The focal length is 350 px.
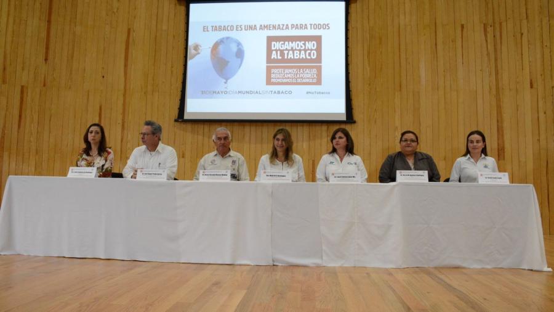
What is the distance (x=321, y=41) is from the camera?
432 cm

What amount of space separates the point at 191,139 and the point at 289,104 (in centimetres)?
129

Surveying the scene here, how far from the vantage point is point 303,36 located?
434cm

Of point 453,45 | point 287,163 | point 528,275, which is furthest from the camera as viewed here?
point 453,45

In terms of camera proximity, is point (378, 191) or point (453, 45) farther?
point (453, 45)

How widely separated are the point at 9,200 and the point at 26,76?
2.66m

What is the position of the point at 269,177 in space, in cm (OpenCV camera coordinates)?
(-5, 15, 251)

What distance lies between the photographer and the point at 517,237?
7.83 feet

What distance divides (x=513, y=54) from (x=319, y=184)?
345cm

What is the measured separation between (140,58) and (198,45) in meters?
0.78

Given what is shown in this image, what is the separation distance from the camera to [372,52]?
4.33 meters

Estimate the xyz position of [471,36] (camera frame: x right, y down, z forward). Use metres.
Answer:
(2.37, -1.46, 4.29)

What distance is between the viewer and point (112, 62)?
4500mm

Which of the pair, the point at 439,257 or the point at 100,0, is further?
the point at 100,0

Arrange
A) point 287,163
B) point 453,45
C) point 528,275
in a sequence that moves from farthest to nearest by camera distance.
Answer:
point 453,45
point 287,163
point 528,275

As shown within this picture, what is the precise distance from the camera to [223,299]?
163 cm

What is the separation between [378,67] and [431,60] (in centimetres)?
64

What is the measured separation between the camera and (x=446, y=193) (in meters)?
2.40

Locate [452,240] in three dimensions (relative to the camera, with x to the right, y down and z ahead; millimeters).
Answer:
(1187, 574, 2379)

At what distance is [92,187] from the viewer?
251cm

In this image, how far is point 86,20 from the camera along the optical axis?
455 centimetres

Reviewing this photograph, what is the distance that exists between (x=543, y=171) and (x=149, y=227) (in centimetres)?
437

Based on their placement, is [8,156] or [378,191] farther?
[8,156]
